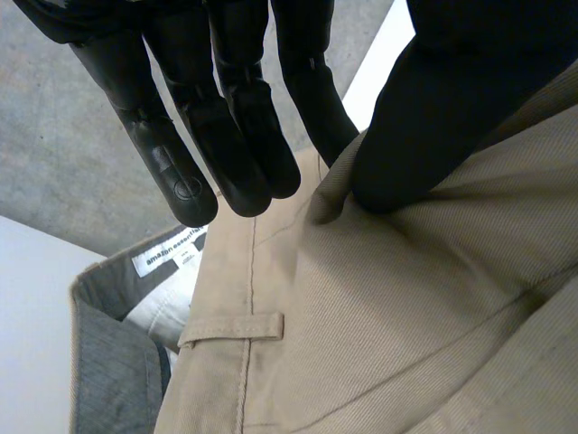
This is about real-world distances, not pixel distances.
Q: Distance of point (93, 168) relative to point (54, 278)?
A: Approximately 15.5 centimeters.
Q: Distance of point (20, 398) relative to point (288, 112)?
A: Approximately 52.0 centimeters.
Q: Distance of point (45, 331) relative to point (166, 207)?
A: Approximately 21.6 centimeters.
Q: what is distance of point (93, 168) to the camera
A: Approximately 49.1 centimeters.
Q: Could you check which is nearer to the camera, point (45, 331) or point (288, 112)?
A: Point (45, 331).
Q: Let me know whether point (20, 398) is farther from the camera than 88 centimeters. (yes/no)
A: No.
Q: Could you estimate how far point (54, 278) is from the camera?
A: Approximately 43.9 centimeters.
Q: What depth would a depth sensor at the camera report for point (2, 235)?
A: Approximately 44.4 centimeters.
